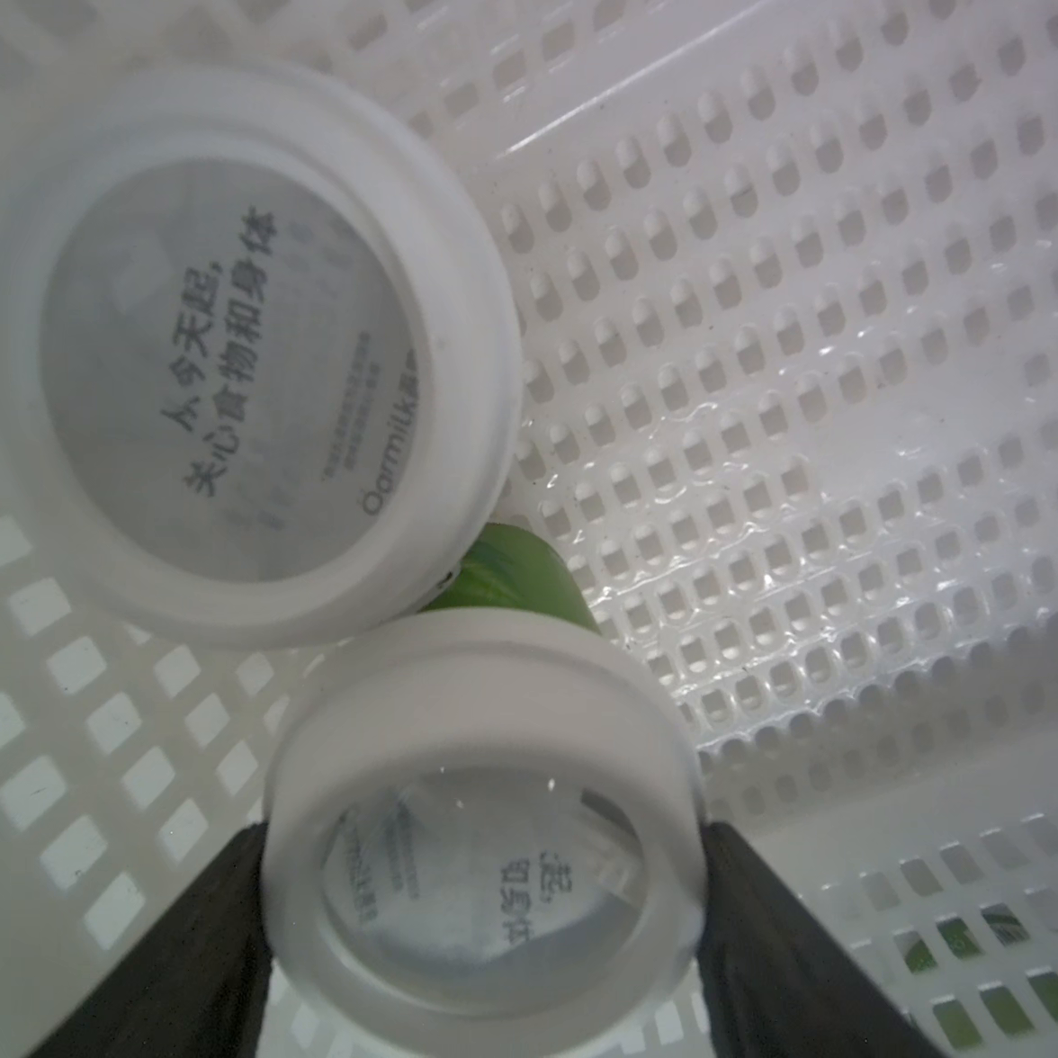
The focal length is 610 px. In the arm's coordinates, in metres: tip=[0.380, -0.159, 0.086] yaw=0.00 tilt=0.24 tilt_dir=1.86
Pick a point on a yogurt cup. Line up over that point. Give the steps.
Yogurt cup: at (483, 856)
Going straight down, the gripper lands at: (490, 852)
Error right in the image ≈ 0.000 m
Error up in the image ≈ 0.008 m
Image right, in the arm's axes = (cos(yaw), sin(yaw)) = (cos(0.00), sin(0.00)) = (1.000, 0.000)
Image up, in the arm's axes = (-sin(yaw), cos(yaw)) = (0.000, 1.000)
Move = error right × image right + error up × image up = 0.000 × (1.000, 0.000) + 0.008 × (0.000, 1.000) = (0.000, 0.008) m
Target = tip + move = (0.380, -0.159) + (0.000, 0.008) = (0.380, -0.151) m
Length of the move = √(0.000² + 0.008²) = 0.008 m
Already lined up (within 0.02 m)? 0.008 < 0.02, so yes
